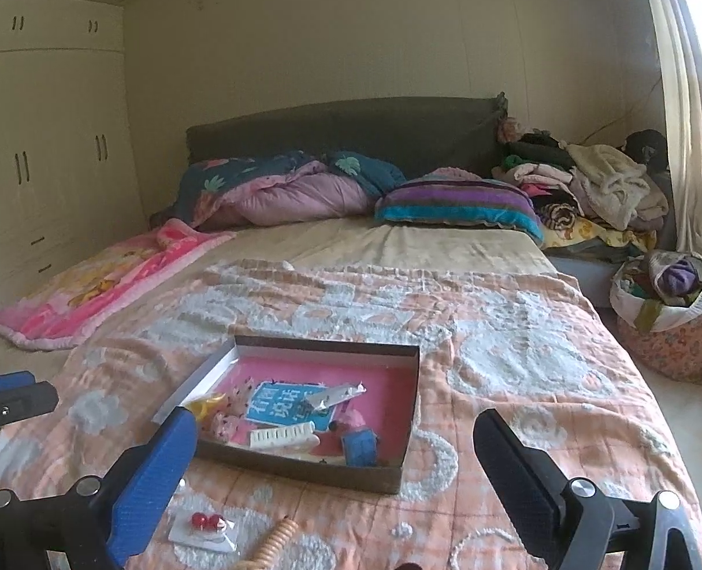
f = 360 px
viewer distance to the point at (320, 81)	2.149 meters
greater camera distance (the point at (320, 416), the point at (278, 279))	the point at (278, 279)
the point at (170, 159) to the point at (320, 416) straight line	2.823 meters
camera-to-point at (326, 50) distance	2.060 meters
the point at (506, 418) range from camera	0.378 meters
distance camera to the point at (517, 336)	0.561 meters
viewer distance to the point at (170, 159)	2.524 meters
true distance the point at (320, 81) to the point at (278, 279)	1.892 meters
